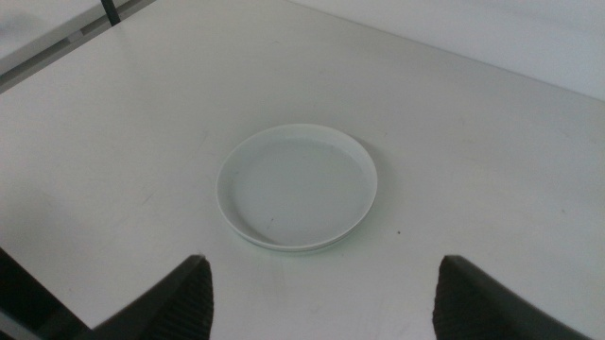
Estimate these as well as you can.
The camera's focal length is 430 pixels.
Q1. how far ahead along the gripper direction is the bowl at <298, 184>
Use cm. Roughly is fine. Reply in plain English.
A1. Close to 38 cm.

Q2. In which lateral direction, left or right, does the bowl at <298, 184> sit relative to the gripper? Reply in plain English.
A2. Left, as far as I can tell.

